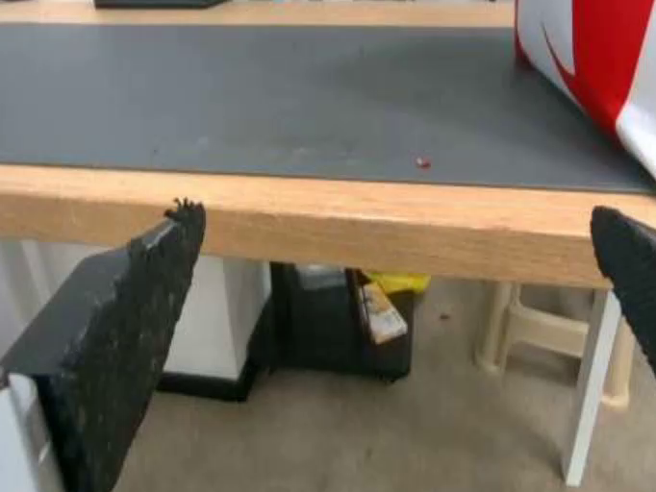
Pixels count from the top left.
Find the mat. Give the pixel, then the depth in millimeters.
(217, 99), 399mm
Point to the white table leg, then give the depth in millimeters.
(588, 386), 905mm
